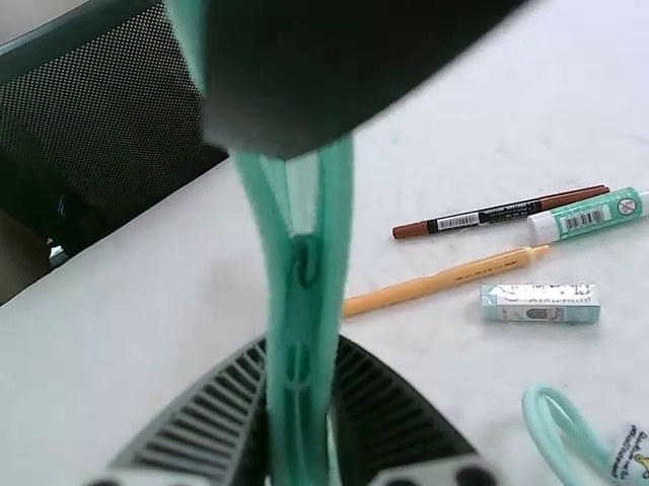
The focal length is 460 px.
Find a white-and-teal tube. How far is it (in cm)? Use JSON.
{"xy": [586, 215], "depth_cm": 27.3}
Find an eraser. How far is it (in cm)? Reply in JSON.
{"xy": [538, 302], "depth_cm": 25.0}
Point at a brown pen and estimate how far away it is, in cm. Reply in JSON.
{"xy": [503, 213], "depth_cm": 30.6}
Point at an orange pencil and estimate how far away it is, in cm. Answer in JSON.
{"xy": [446, 277], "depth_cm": 29.0}
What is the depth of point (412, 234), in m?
0.330
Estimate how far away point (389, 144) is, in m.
0.430
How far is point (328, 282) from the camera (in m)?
0.097
